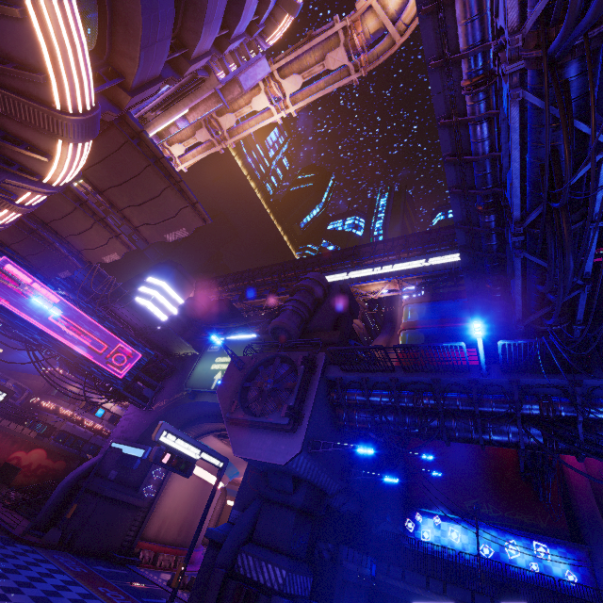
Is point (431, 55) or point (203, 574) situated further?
point (203, 574)

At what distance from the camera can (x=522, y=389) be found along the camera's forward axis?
41.9ft

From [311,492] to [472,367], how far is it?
10.4m

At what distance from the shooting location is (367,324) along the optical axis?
5900 centimetres

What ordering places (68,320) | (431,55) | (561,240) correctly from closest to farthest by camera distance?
(561,240)
(431,55)
(68,320)

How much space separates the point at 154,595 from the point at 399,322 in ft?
176

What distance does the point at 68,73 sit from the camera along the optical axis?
4594mm

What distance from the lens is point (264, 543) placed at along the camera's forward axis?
15023mm

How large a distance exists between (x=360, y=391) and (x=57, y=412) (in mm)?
45889

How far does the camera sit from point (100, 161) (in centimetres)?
1051

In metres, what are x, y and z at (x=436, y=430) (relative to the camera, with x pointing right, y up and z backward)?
(6.62, -6.30, -14.76)

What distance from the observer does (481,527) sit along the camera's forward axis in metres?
24.3

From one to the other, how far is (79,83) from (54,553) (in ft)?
94.7

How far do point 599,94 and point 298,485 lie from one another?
20671 mm

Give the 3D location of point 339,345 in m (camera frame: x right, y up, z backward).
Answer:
(3.12, -3.58, -24.66)

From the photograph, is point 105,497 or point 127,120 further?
point 105,497

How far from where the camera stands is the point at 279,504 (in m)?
16.0

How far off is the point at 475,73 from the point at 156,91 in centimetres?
1009

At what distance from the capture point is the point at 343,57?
50.6 ft

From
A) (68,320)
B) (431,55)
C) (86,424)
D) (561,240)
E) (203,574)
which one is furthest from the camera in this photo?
(86,424)

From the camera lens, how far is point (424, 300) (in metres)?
43.6

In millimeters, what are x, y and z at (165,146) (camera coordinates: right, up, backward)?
(-10139, 11542, -22453)

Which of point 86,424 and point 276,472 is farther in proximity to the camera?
point 86,424
